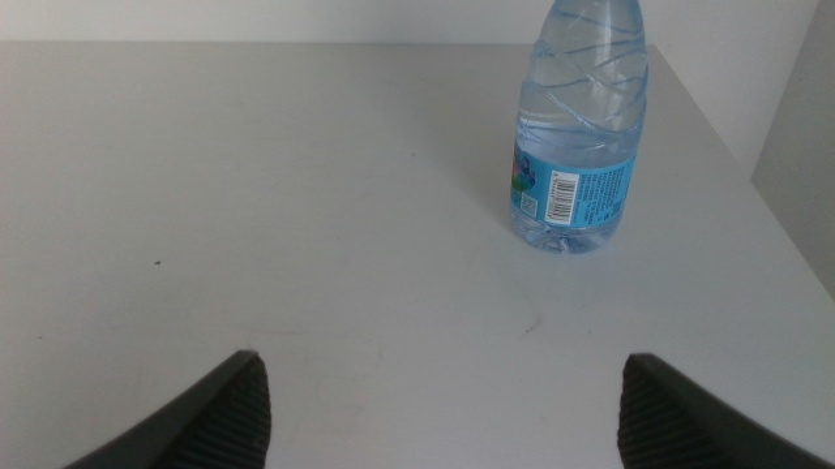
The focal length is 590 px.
need to line up on the bottle at (583, 86), how much each way
Report lengths in inches. Use a full sentence.
=> The horizontal and vertical correction to target the bottle at (583, 86) is 2.9 inches right and 1.5 inches up.
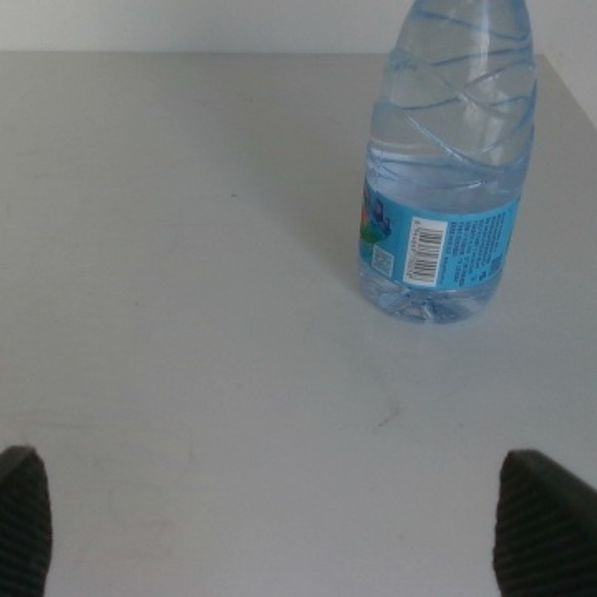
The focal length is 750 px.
need to line up on the bottle at (450, 146), how much each way
Report lengths in inches. Use a full sentence.
=> The horizontal and vertical correction to target the bottle at (450, 146) is 2.9 inches right and 1.0 inches up.
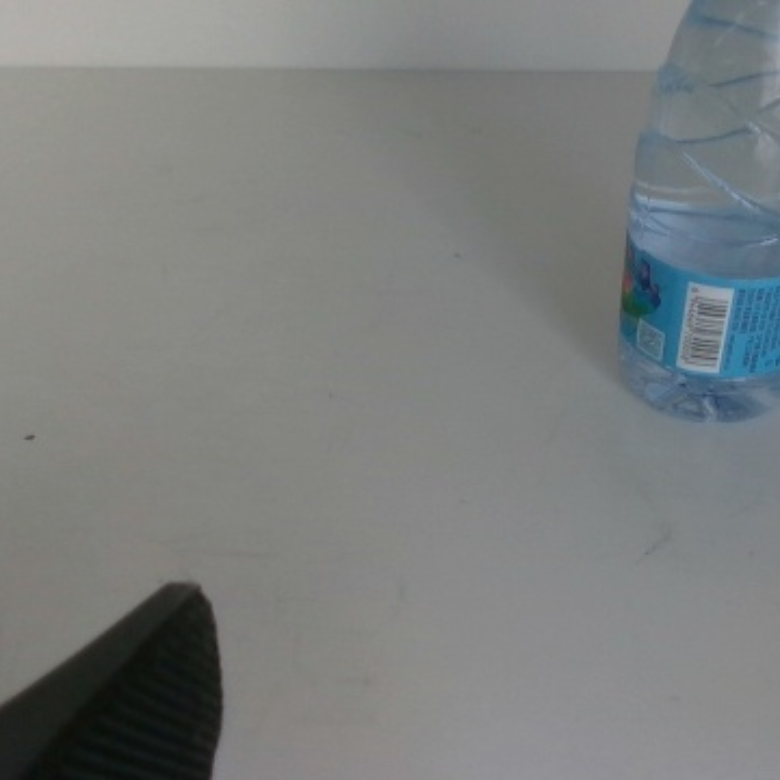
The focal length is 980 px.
need to line up on the bottle at (742, 141), how much each way
Report lengths in inches. Use a full sentence.
=> The horizontal and vertical correction to target the bottle at (742, 141) is 2.9 inches right and 1.5 inches up.
